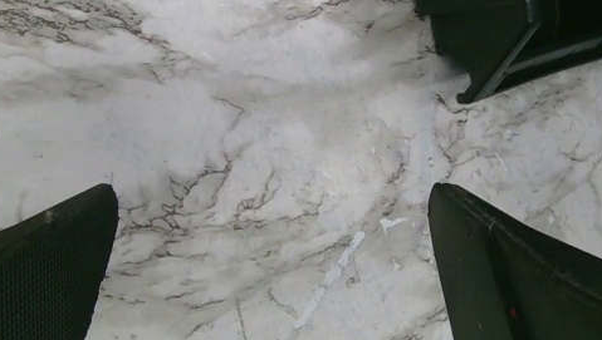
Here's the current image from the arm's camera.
(1) Say the depth of point (236, 182). No need to be exact. Don't use digits.
Solution: Twenty-seven centimetres.
(2) Tell me the distance from the camera to point (106, 20). No need to be exact. Don't use digits.
Solution: Twenty-three centimetres.
(3) For my depth test, please say which of point (273, 143) and point (557, 127) is the farther object.
Solution: Point (557, 127).
(4) How far back is point (552, 186) relative to point (414, 70), as seen by the camera? No need to be exact. Don't use digits.
Solution: Six centimetres.
(5) Please estimate how far point (106, 20) lies from point (236, 182). No need to be exact. Don't use digits.
Solution: Ten centimetres.
(6) For this image, determine the depth of point (422, 153). No need to be exact. Don't use digits.
Solution: Thirty-two centimetres.
(7) How much is the distance from point (273, 143) to point (552, 186)? No need to be exact. Don't use digits.
Solution: Twenty centimetres.
